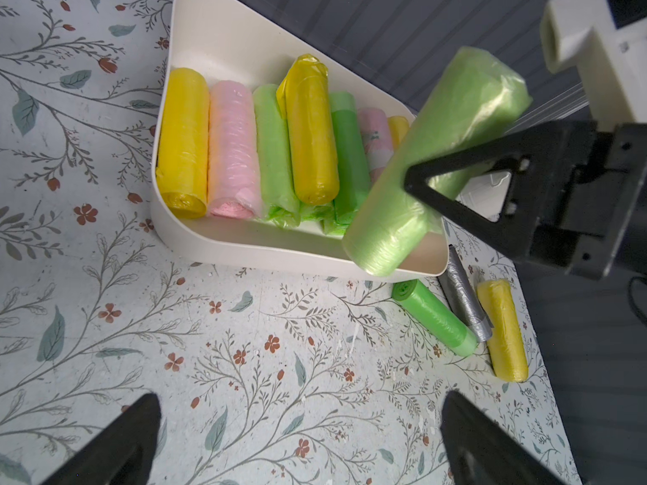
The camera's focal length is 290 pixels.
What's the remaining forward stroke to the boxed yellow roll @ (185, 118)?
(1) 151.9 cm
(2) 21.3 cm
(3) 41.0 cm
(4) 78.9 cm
2
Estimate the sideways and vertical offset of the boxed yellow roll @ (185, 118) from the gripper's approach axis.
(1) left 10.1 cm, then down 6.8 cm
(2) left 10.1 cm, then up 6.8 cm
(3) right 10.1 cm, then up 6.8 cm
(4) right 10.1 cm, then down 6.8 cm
2
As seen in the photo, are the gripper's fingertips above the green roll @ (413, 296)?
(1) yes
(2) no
2
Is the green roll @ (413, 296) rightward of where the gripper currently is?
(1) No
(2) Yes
2
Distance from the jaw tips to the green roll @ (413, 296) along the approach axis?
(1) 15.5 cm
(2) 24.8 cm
2
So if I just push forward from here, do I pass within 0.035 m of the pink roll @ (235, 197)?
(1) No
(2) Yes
1
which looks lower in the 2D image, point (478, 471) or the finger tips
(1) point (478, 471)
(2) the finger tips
1
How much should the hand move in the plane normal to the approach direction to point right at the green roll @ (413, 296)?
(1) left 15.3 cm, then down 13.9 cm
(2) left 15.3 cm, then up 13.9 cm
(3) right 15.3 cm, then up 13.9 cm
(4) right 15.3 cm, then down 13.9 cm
4
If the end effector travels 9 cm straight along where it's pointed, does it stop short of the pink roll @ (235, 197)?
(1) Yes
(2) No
1
